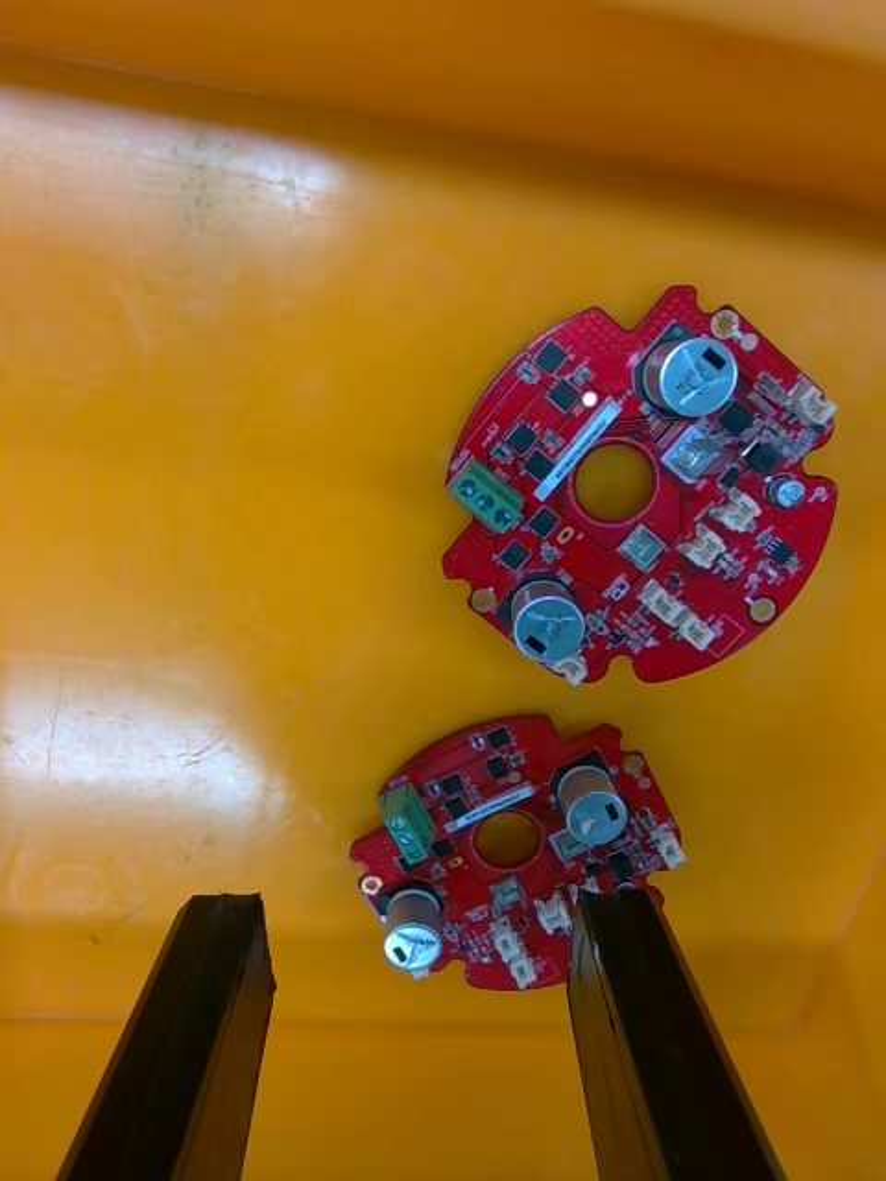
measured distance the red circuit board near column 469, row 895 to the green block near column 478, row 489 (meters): 0.127
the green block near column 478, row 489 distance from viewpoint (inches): 6.3
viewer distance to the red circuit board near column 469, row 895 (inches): 8.4
